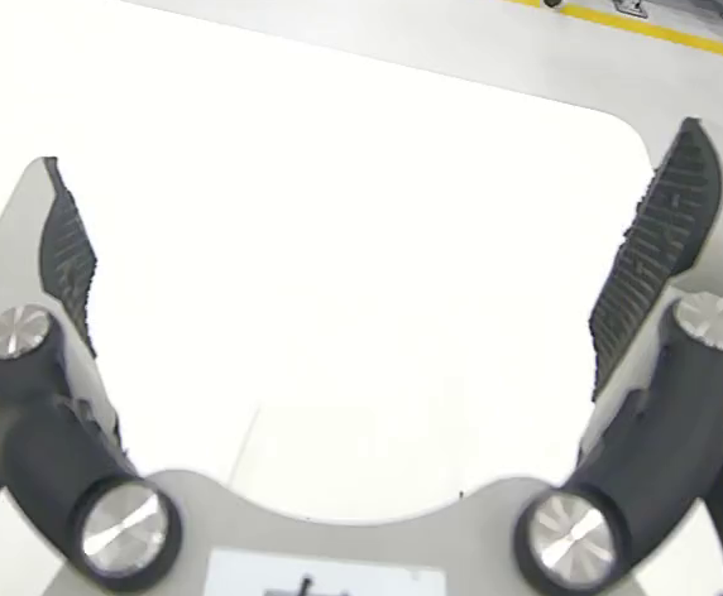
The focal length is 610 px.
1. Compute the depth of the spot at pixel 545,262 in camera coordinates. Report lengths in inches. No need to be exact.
16
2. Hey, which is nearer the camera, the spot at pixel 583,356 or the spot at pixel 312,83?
spot at pixel 583,356
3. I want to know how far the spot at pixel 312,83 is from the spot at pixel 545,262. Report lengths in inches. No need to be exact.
8
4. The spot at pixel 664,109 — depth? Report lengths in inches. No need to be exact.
73
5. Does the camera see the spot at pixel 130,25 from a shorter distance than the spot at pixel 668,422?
Nope
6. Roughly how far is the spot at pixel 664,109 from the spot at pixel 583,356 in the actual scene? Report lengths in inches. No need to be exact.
71
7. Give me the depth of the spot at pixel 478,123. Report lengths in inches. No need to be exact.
18
